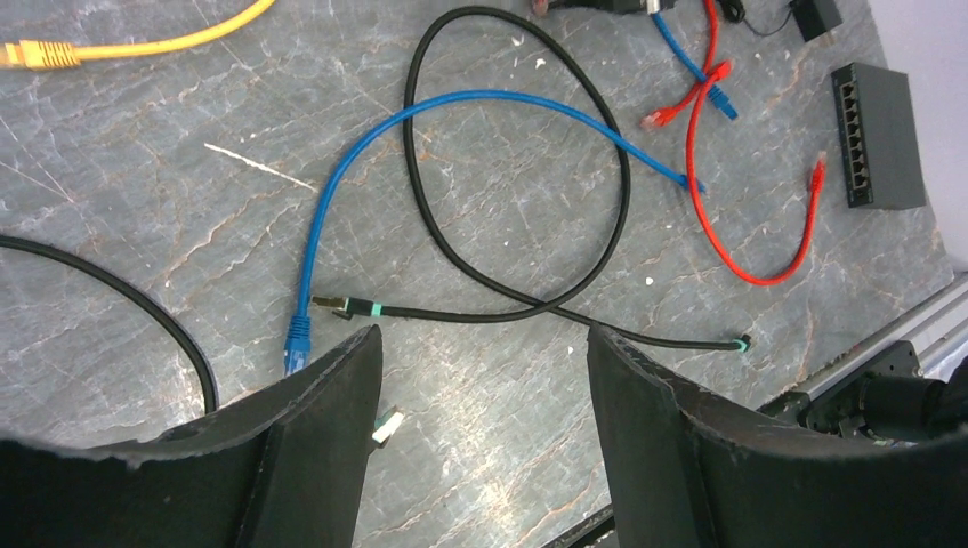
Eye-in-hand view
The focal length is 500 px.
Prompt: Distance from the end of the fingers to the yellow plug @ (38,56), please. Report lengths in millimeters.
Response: about 300 mm

